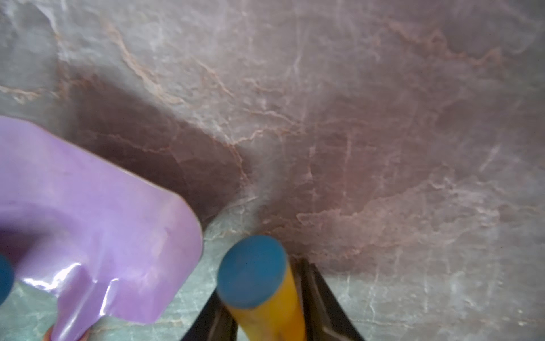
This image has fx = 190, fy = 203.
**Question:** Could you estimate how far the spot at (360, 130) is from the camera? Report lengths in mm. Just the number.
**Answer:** 77

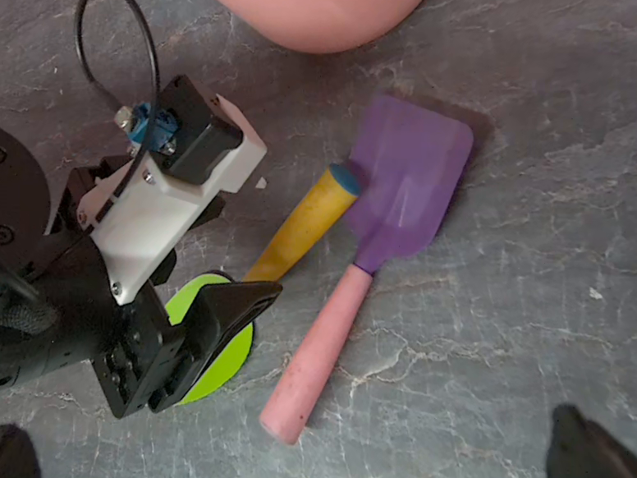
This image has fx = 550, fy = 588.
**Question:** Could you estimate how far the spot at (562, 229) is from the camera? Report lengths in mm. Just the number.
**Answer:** 314

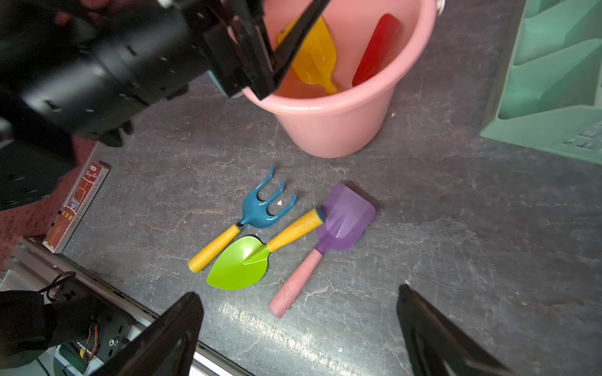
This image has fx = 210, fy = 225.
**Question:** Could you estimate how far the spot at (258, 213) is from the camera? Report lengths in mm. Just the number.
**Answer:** 363

